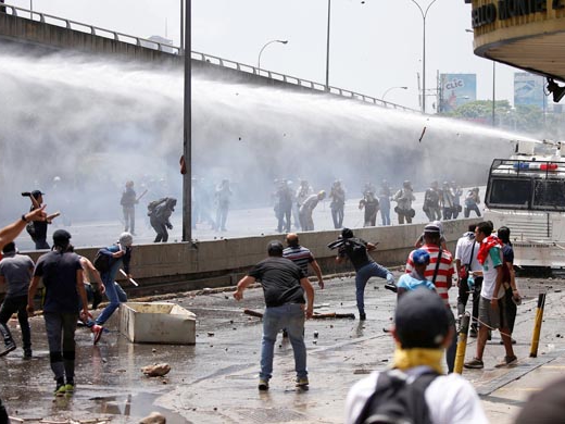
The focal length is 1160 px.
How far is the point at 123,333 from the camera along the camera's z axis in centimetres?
1522

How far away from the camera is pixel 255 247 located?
2474 cm

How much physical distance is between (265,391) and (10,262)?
370 cm

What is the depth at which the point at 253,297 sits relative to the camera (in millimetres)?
21552

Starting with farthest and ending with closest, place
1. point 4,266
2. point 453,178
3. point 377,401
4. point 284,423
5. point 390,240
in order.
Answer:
1. point 453,178
2. point 390,240
3. point 4,266
4. point 284,423
5. point 377,401

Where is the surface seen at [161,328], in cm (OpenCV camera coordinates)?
(-151, 146, 1445)

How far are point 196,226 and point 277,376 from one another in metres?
25.1

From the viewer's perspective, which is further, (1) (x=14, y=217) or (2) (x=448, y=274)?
(1) (x=14, y=217)

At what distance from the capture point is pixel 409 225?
106 feet

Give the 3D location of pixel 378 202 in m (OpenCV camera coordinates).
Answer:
(3.15, -0.30, 37.85)

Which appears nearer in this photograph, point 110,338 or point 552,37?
point 552,37

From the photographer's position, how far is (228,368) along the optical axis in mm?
12856

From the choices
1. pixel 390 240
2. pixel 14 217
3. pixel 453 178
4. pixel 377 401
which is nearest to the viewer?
pixel 377 401

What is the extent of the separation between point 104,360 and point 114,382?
1.51 metres

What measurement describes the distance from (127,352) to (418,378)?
10612 mm

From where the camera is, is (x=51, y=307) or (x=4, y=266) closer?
(x=51, y=307)

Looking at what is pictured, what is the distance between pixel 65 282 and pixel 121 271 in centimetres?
602

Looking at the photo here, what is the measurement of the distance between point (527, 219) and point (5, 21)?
1618cm

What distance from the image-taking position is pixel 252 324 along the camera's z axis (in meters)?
17.1

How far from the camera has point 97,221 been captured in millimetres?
40988

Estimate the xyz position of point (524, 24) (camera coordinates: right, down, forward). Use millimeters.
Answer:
(2226, -1726, 10624)

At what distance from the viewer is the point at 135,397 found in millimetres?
10831

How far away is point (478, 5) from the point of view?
11852 mm
